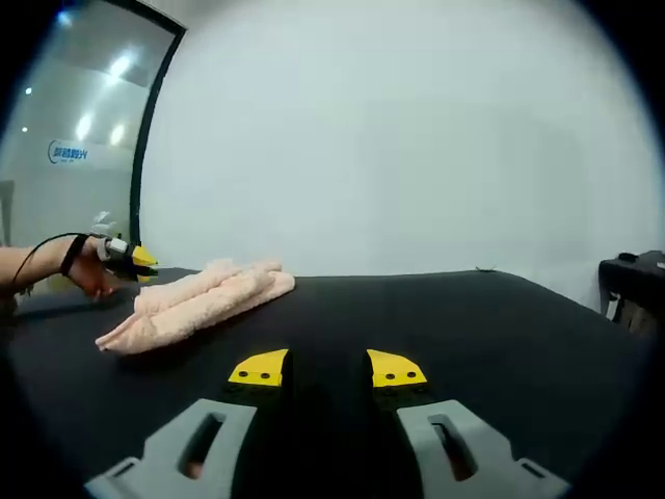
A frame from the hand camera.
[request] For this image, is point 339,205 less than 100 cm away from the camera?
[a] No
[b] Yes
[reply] [b] Yes
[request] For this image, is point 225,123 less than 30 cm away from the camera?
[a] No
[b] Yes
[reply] [a] No
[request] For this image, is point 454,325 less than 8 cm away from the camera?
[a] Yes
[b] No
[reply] [b] No
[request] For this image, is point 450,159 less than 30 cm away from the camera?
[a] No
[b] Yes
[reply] [a] No
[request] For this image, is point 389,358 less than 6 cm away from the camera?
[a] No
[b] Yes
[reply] [a] No
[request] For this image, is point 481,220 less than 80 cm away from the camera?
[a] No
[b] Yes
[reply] [b] Yes
